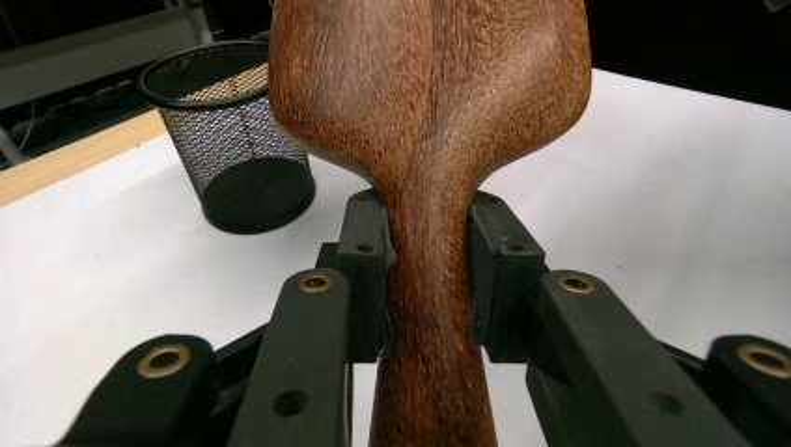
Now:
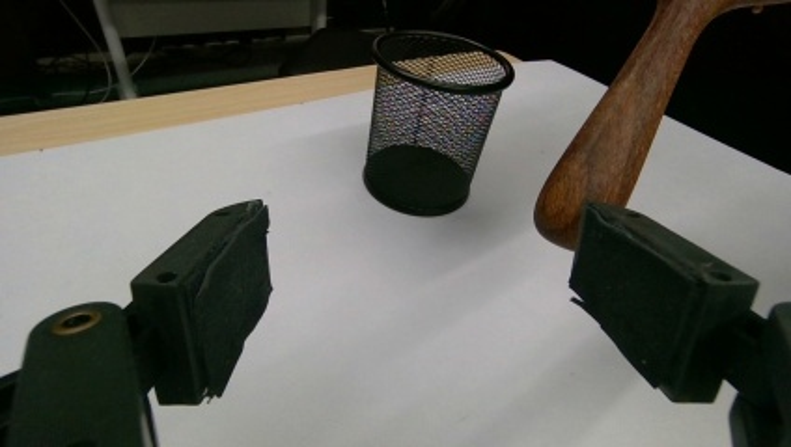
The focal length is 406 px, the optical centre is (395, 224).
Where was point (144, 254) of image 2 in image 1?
out of view
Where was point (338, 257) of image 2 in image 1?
[175, 305]
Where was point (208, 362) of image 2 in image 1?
on the gripper
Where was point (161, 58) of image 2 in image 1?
[52, 120]
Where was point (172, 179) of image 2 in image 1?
out of view
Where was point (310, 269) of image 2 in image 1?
[143, 326]
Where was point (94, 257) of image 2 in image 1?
out of view
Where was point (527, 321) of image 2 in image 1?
hidden
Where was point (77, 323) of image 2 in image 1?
on the gripper
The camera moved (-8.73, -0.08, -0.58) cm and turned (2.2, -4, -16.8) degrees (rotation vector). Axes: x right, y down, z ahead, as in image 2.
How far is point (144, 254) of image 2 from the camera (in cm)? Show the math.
Same point in image 1: out of view, so can't triangulate
Estimated depth ≈ 23.0 cm
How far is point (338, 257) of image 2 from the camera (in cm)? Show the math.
Same point in image 1: (175, 305)
Lens distortion: small
With the camera's turn undone = (175, 305) rotated by (-2.2, 4, 16.8) degrees = (193, 257)
Disparity in x = 193 - 338 = -145 px
Pixels from centre = 193 - 395 = -202 px
Depth = (focal length · move right - pixels from centre · move ahead) / disparity = (406 · (-8.73) - (-202) · (-0.58)) / (-145) = (-3544.38 - 117.16) / (-145) = -3661.54 / (-145) = 25.3 cm
